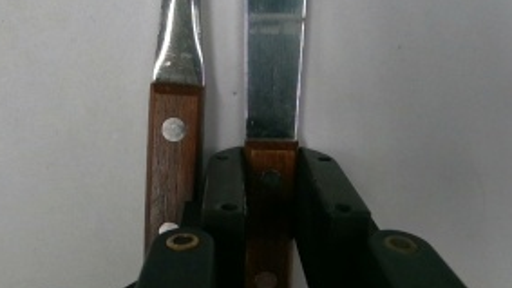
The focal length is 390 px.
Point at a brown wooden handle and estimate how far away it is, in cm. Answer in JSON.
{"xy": [174, 129], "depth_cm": 9.4}
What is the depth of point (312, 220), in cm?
7.7
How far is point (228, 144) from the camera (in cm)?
8.7
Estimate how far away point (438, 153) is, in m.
0.105
